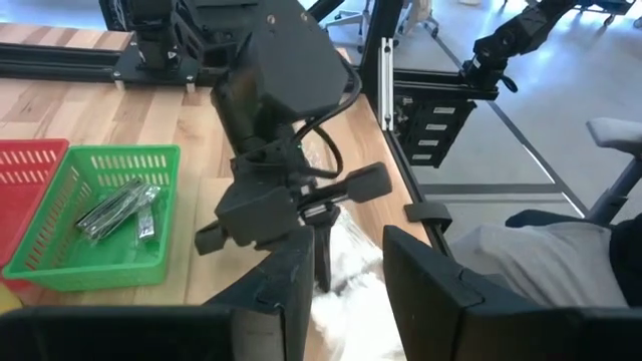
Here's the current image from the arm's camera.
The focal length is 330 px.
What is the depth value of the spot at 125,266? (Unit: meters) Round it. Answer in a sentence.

From the viewpoint of this photo, the spot at 125,266 is 0.3 m away.

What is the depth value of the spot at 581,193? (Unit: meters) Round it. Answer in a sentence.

From the viewpoint of this photo, the spot at 581,193 is 1.8 m away.

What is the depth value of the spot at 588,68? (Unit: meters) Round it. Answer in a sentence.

From the viewpoint of this photo, the spot at 588,68 is 3.1 m away.

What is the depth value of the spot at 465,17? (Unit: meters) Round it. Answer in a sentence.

From the viewpoint of this photo, the spot at 465,17 is 3.5 m away.

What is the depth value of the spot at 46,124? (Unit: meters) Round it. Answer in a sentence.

From the viewpoint of this photo, the spot at 46,124 is 0.4 m away.

